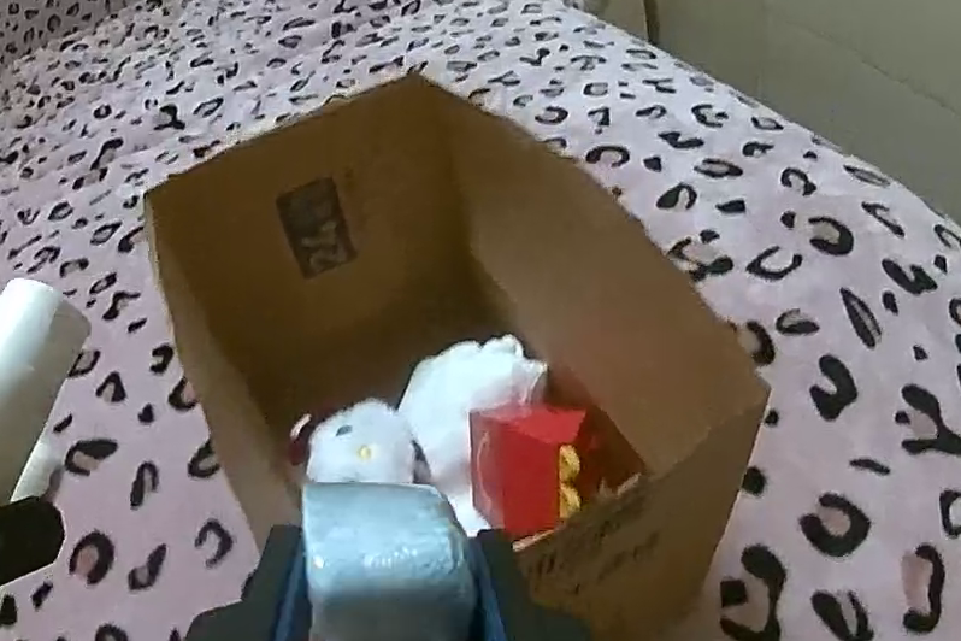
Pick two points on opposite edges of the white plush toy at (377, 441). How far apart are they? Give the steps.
True span ≈ 4.8 cm
Opposite edges: (309, 440), (414, 442)
Span in pixels = √((414 - 309)² + (442 - 440)²) = 105 px
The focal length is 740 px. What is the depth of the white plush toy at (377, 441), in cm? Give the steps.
Distance from the camera = focal length · true span / span in pixels = 740 · 4.8 / 105 = 33.8 cm
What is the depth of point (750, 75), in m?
1.339
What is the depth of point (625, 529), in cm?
19.8
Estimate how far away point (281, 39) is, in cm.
100.2
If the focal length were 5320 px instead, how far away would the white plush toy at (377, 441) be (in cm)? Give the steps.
Distance from the camera = focal length · true span / span in pixels = 5320 · 4.8 / 105 = 243.2 cm
